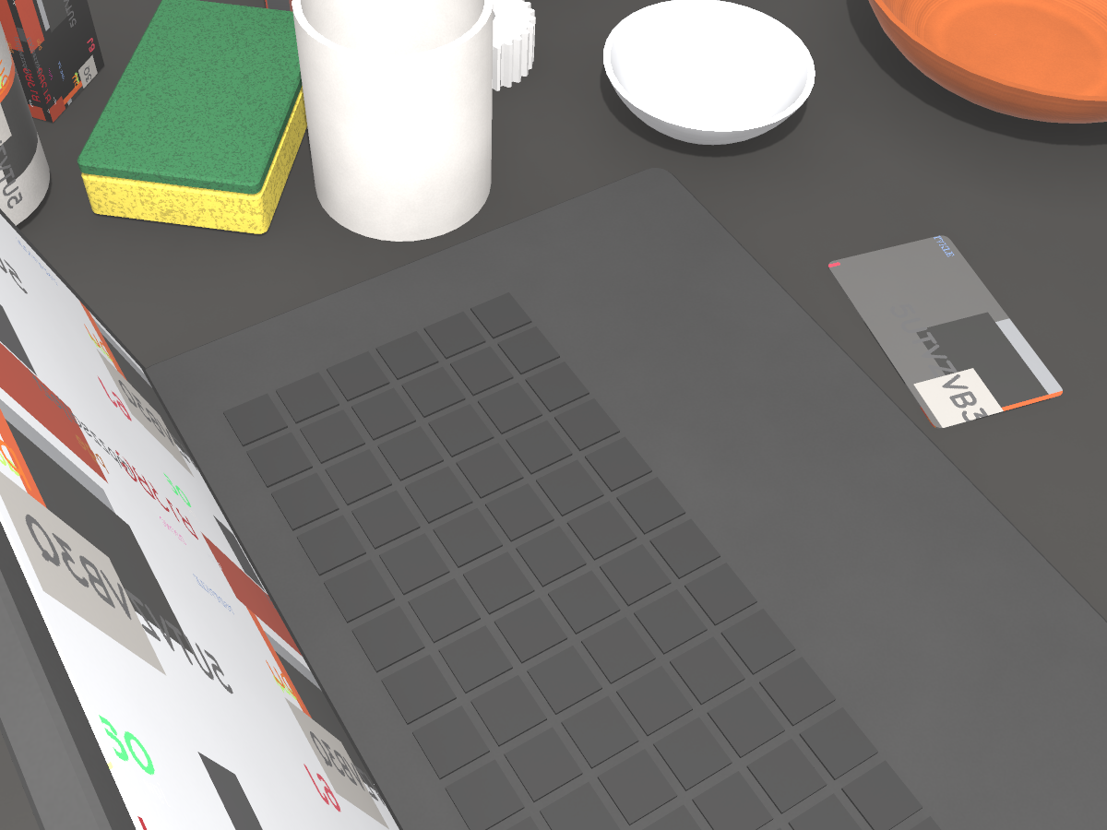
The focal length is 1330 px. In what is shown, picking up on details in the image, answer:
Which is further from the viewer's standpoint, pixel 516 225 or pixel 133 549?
pixel 516 225

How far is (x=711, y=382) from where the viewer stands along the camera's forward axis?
46.1 centimetres

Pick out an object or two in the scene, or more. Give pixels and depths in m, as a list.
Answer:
- bowl [708, 70]: 0.582 m
- sponge [201, 120]: 0.510 m

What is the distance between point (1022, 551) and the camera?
0.424 metres

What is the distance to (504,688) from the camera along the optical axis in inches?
15.16

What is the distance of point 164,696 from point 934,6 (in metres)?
0.522

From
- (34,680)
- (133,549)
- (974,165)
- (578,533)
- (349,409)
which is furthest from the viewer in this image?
(974,165)

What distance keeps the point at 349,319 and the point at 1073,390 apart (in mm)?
263

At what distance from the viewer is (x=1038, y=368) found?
48.7 cm

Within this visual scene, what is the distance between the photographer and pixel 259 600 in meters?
0.371

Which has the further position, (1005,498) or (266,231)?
(266,231)

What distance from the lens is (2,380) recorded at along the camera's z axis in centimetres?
25.1

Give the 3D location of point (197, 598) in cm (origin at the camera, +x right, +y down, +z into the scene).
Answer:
(-7.9, 4.1, 29.4)

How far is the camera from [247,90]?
1.714 feet

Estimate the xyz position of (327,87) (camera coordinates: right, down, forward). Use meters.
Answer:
(-0.079, -0.115, 0.465)

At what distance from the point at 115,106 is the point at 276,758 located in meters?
0.330

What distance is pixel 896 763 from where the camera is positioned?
0.377m

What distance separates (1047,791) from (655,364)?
0.185 meters
